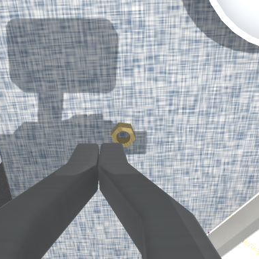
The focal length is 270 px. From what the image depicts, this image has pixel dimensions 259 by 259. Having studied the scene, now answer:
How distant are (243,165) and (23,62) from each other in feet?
0.611

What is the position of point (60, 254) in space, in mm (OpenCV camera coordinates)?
(-68, 123, 265)

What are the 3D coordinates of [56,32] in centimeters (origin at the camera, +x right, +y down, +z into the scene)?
(-4.8, -6.3, 17.6)

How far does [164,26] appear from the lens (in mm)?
176

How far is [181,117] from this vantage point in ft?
0.670

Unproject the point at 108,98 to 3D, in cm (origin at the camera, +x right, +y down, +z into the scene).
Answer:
(-1.5, -2.3, 19.6)

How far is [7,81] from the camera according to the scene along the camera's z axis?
0.189 m

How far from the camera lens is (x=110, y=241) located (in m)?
0.258

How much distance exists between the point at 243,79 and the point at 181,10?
6.6cm

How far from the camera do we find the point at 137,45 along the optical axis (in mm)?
181

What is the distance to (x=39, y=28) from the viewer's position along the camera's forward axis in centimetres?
17.4

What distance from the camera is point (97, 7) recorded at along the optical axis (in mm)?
170

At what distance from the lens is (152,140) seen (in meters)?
0.212

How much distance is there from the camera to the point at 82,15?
0.172m

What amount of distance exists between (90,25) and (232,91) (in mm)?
109

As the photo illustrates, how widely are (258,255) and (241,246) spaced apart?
1.9 cm
